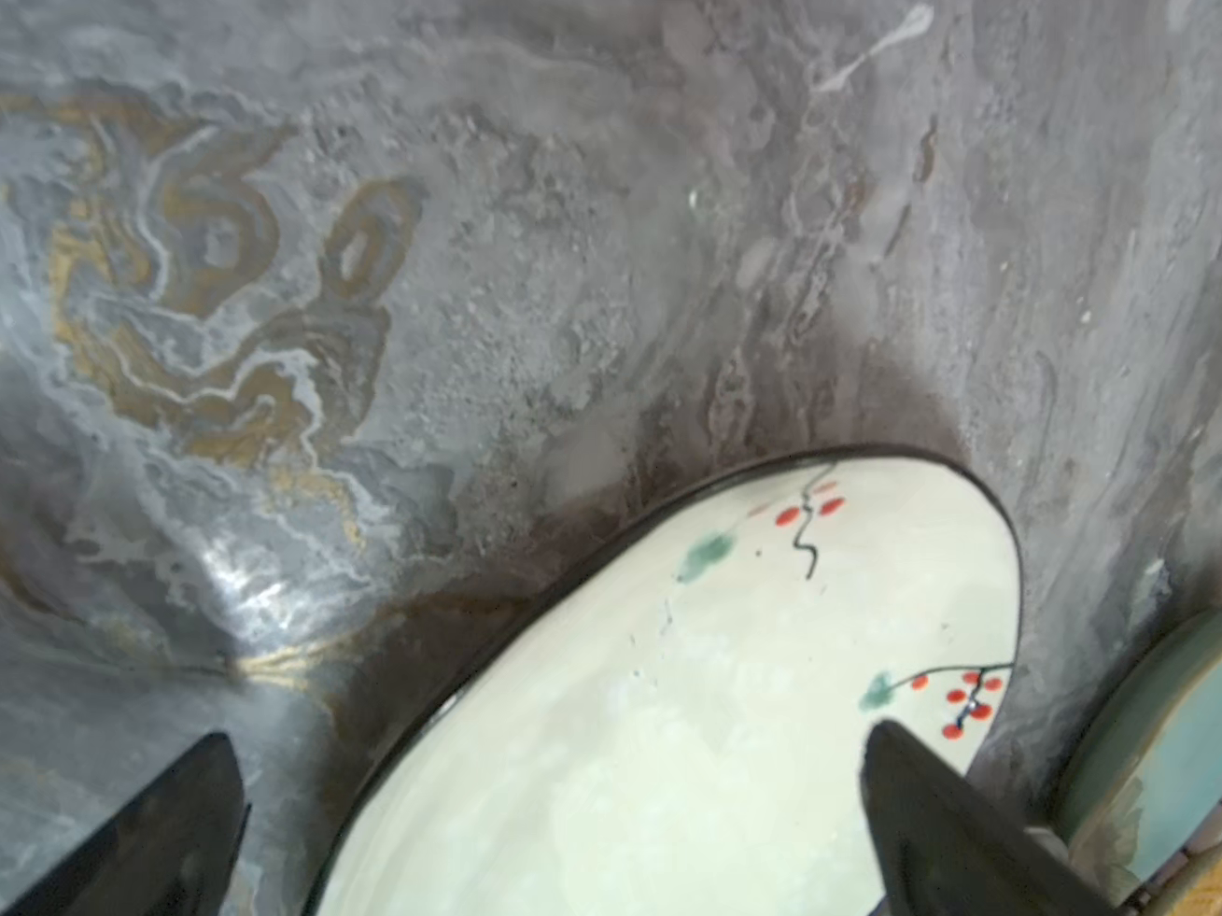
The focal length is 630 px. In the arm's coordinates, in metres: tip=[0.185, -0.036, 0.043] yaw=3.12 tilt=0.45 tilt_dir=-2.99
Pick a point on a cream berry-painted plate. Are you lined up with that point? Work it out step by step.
Cream berry-painted plate: at (620, 796)
Spot straight below the gripper: (483, 619)
Error right in the image: about 0.032 m
Error up in the image: about -0.062 m
Image right, in the arm's axes = (cos(yaw), sin(yaw)) = (cos(3.12), sin(3.12)) = (-1.000, 0.022)
Image up, in the arm's axes = (-sin(yaw), cos(yaw)) = (-0.022, -1.000)
Move = error right * image right + error up * image up = 0.032 * (-1.000, 0.022) + (-0.062) * (-0.022, -1.000) = (-0.031, 0.063) m
Target = tip + move = (0.185, -0.036) + (-0.031, 0.063) = (0.154, 0.027) m
Length of the move = sqrt((-0.031)^2 + 0.063^2) = 0.070 m
Lined up (within 0.02 m)? 0.070 >= 0.02, so no
